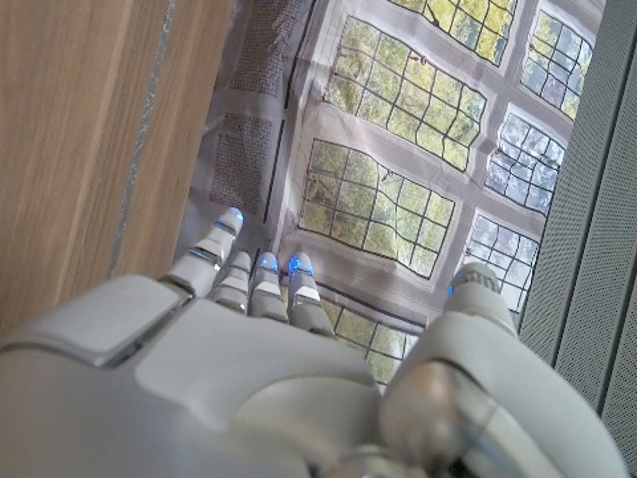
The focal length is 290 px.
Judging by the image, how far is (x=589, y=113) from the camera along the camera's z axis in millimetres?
1365

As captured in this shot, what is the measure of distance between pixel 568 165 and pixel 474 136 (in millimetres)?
1067

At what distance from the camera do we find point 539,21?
697mm

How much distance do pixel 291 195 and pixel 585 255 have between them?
57.00 inches

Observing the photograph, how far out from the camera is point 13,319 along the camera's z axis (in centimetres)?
19.2

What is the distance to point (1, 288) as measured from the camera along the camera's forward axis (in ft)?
0.582

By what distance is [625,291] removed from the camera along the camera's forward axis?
3.901ft

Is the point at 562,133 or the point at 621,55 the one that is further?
the point at 621,55

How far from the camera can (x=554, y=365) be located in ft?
4.339

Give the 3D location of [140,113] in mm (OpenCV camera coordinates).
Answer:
(-189, -122, 307)

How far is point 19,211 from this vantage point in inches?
7.05

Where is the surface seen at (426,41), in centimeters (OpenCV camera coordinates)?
(21.4, -36.2, 61.2)

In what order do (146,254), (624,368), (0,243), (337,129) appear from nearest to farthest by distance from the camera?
(0,243), (146,254), (337,129), (624,368)

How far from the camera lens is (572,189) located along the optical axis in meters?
1.391

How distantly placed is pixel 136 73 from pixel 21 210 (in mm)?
166

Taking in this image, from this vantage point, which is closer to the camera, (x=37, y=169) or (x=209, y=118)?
(x=37, y=169)

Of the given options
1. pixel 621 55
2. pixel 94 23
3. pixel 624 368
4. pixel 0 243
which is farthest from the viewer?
pixel 621 55

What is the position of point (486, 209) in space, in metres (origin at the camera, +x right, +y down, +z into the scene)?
(0.377, -0.061, 0.688)

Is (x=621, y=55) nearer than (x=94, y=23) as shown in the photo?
No

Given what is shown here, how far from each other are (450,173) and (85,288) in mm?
653

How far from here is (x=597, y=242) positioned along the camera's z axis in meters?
1.326

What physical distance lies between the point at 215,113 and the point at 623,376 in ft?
5.126

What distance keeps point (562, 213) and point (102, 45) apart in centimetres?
172.0
